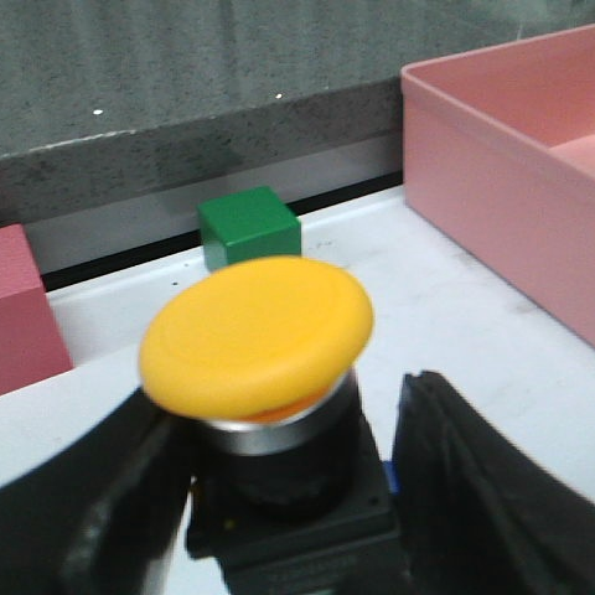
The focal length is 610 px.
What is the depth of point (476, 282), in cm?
38.6
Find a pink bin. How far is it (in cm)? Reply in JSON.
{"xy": [572, 191], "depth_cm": 30.9}
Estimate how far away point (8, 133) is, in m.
0.345
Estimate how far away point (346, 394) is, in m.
0.098
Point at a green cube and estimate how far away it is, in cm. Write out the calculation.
Location: (247, 226)
Edge pixels: (201, 234), (295, 218)
Span in pixels = sqrt((295 - 201)^2 + (234 - 218)^2) = 95 px
True span ≈ 5.9 cm
Distance from the camera = focal length * true span / span in pixels = 610 * 5.9 / 95 = 37.9 cm
